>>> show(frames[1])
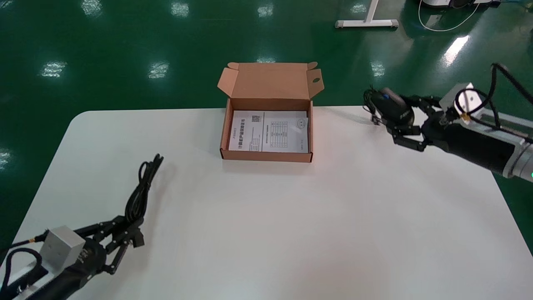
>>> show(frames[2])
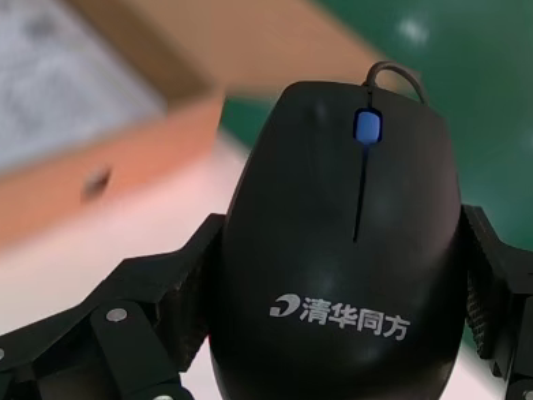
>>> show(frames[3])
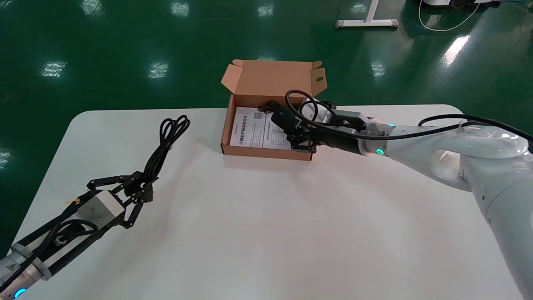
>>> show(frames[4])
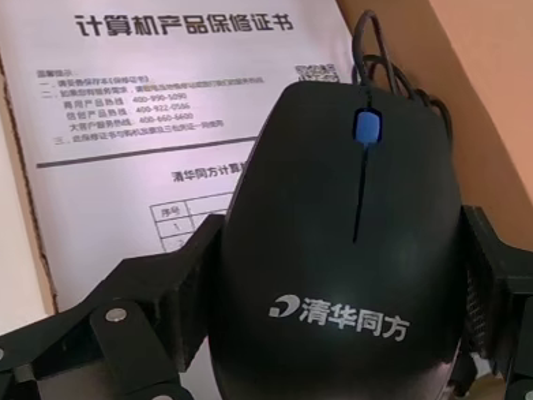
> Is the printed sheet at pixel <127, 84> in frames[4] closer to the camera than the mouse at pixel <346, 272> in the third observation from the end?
no
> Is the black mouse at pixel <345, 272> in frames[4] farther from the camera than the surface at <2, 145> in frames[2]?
no
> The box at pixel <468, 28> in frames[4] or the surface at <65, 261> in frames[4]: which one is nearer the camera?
the surface at <65, 261> in frames[4]
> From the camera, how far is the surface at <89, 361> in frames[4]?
11.2 cm
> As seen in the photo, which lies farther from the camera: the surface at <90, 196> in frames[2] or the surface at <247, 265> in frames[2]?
the surface at <90, 196> in frames[2]
